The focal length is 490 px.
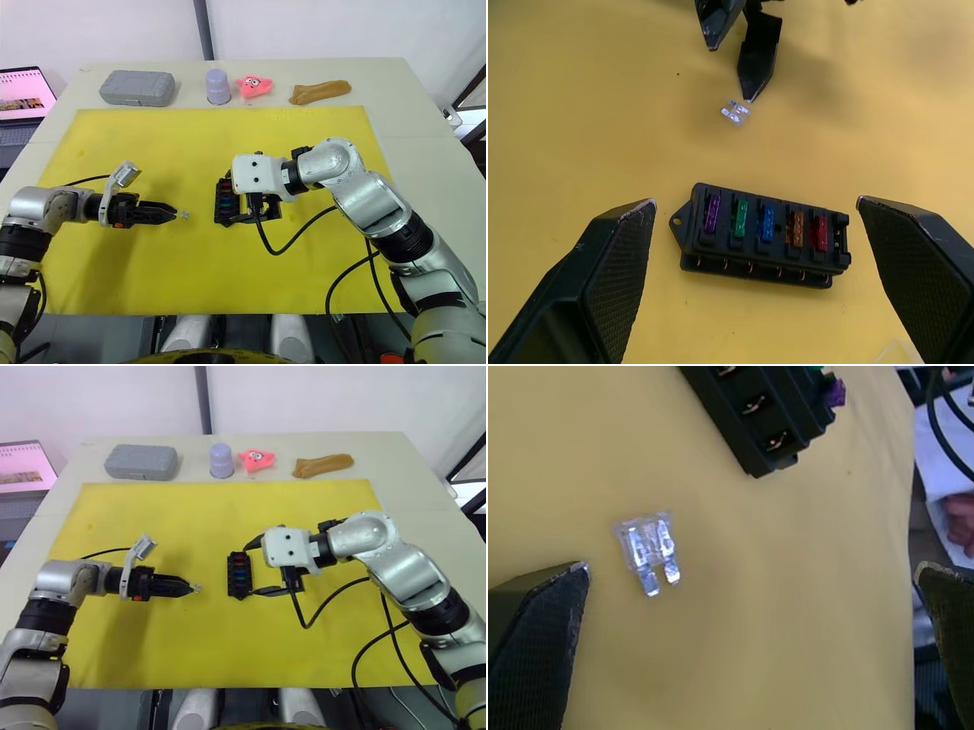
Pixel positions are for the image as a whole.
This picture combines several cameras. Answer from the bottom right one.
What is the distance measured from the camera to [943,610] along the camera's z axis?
0.10 metres

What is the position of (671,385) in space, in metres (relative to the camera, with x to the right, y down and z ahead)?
(-0.021, -0.058, 0.170)

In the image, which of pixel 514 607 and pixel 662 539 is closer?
pixel 514 607

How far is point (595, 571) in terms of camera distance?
0.346ft

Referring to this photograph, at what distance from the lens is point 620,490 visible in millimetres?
121

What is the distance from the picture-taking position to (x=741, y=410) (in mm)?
178

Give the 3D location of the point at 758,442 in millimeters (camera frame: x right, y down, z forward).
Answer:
(10, -40, 184)

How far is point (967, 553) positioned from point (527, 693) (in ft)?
2.75

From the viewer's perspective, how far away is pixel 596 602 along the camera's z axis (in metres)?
0.10

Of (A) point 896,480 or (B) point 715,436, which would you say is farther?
(A) point 896,480

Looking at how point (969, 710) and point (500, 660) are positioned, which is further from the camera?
point (969, 710)

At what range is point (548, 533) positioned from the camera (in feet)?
0.32

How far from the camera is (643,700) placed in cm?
10.5

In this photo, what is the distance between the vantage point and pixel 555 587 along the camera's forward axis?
81 millimetres

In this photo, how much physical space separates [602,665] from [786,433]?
0.12 metres

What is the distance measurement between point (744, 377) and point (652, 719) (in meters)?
0.12

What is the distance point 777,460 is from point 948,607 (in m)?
0.11
